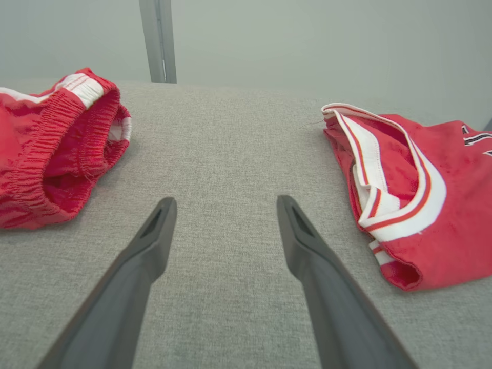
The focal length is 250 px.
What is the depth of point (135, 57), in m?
0.671
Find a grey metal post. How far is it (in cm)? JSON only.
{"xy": [157, 41], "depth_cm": 64.4}
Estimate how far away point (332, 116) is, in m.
0.244
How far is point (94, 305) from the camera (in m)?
0.064
